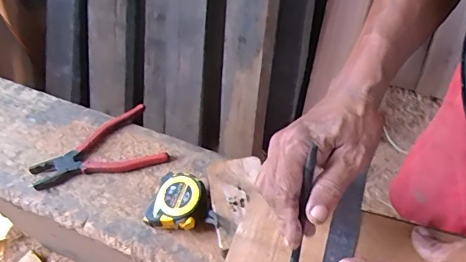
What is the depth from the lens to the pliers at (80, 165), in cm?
63.3
